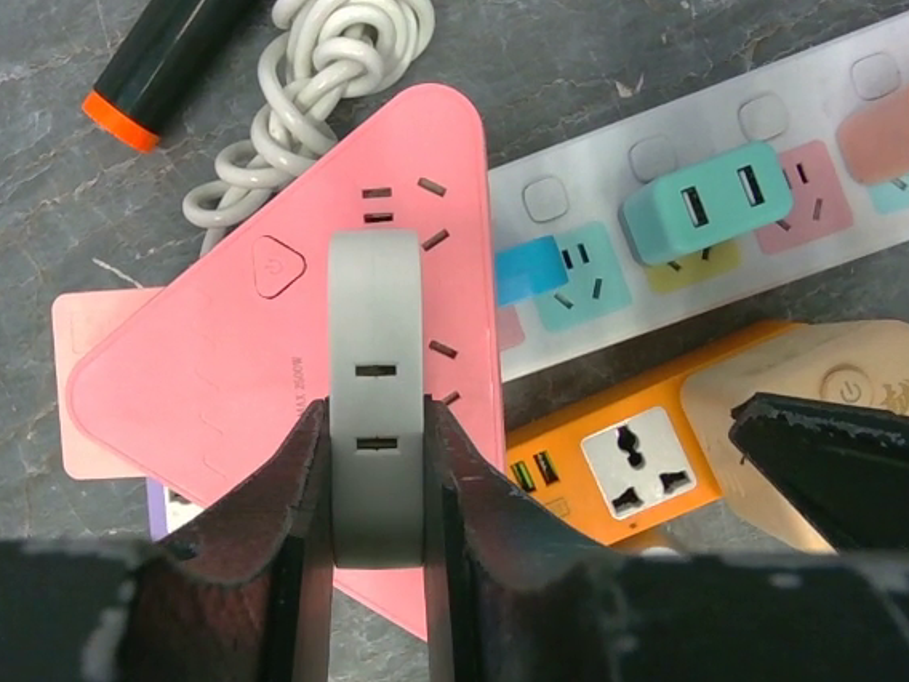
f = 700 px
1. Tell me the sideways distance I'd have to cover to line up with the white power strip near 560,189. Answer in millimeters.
right by 66 millimetres
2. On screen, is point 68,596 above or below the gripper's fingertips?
below
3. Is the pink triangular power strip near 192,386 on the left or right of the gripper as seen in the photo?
left
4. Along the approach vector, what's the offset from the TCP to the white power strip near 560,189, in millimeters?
125 millimetres
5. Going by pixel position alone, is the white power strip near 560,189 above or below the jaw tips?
above
